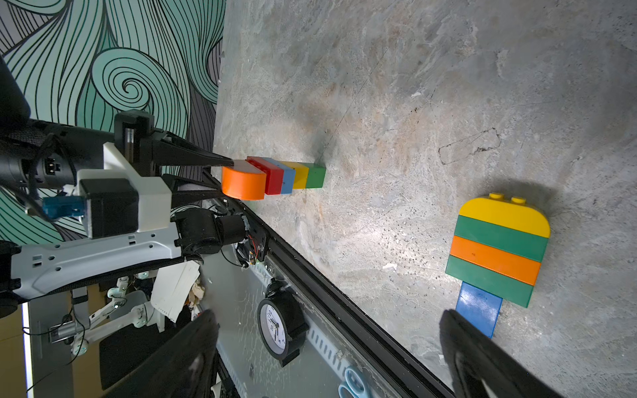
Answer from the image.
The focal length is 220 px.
**Check whether the green brick at pixel (507,288) sits less than 0.3 m away from the jaw tips.**
yes

